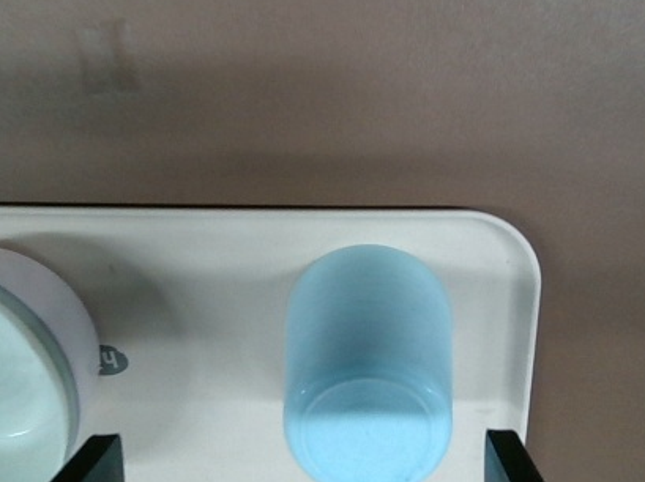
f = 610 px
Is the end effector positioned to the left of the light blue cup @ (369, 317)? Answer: Yep
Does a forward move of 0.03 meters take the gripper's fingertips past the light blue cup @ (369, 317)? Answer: Nope
